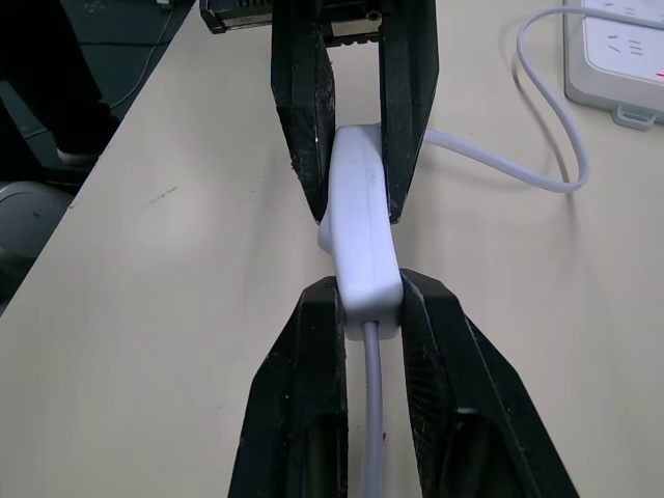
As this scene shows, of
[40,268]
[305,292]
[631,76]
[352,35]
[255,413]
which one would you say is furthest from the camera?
[631,76]

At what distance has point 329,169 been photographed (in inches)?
4.19

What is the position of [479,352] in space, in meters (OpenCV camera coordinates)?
(0.025, 0.017, 0.067)

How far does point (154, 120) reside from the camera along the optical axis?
228 millimetres

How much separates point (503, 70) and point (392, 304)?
263 millimetres

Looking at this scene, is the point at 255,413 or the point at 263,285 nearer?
the point at 255,413

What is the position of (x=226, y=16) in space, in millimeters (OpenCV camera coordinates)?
(-31, -72, 126)

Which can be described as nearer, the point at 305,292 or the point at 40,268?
the point at 305,292

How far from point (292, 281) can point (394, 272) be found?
108 mm

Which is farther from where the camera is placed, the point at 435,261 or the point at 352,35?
the point at 435,261

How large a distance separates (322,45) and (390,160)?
38 mm

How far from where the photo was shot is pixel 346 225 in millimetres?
91

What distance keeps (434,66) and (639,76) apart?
0.762ft

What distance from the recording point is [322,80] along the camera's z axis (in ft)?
0.35

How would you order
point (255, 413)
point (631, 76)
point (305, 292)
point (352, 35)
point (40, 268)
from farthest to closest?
point (631, 76), point (40, 268), point (352, 35), point (305, 292), point (255, 413)

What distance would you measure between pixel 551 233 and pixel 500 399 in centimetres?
18.3

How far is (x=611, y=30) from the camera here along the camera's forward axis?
277 millimetres

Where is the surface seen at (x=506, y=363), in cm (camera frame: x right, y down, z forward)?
(3.0, 1.9, 6.7)

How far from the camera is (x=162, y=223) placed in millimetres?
197

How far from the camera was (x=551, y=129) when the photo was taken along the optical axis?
0.842ft

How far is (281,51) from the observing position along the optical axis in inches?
4.16

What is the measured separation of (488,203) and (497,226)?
15mm

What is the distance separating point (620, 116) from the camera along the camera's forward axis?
262 mm
